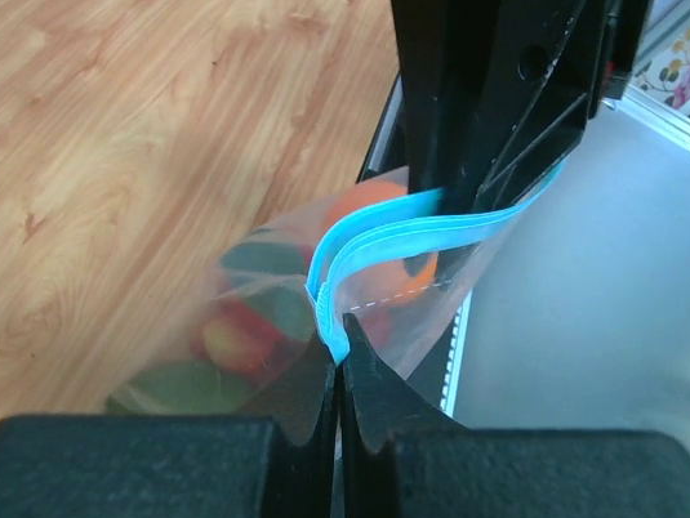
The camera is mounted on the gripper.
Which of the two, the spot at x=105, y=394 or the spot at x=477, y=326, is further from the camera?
the spot at x=477, y=326
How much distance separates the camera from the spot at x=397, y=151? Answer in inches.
19.8 inches
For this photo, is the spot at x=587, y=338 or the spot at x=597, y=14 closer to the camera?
the spot at x=597, y=14
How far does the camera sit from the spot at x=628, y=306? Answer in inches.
21.1 inches
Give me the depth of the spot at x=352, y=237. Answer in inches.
5.7 inches
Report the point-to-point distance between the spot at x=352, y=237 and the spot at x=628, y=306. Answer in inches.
19.6 inches
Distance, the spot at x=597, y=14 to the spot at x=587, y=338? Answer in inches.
16.7 inches
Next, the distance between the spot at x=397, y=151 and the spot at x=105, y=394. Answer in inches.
13.3 inches
